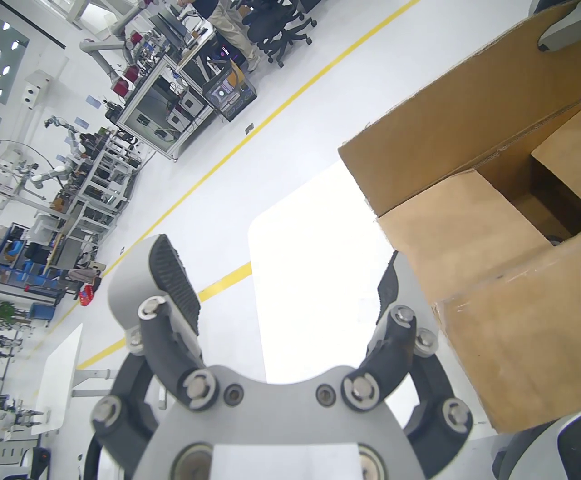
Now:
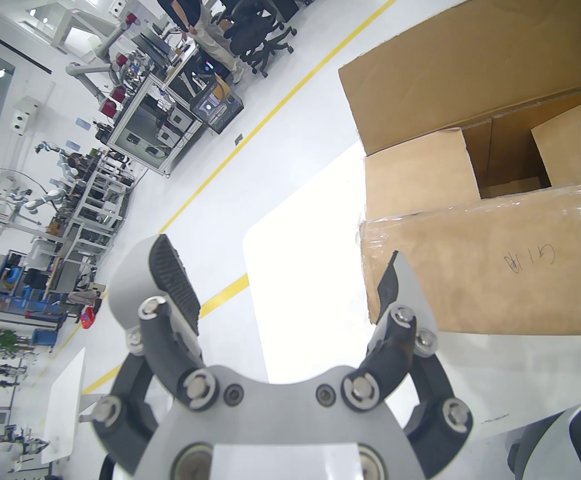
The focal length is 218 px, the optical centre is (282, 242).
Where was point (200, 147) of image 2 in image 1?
[210, 134]
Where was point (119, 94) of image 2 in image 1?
[132, 73]
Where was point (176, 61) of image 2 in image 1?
[192, 44]
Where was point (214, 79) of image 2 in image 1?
[229, 65]
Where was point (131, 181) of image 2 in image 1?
[138, 162]
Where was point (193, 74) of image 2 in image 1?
[208, 59]
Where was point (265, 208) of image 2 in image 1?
[271, 200]
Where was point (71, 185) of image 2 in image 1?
[78, 162]
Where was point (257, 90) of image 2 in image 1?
[271, 80]
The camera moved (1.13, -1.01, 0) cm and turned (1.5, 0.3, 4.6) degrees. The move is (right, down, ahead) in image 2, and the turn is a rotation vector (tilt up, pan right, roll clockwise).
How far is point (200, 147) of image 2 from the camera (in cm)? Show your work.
In image 1: (210, 134)
Lens distortion: small
Without the rotation = (210, 134) rotated by (-1.5, -0.3, -4.6) degrees = (201, 147)
Disparity in x = 201 − 200 = 1 px, too small to triangulate
Depth ≈ 290.1 cm
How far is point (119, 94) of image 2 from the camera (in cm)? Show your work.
In image 1: (132, 73)
Lens distortion: too large to triangulate
Depth ≈ 298.2 cm
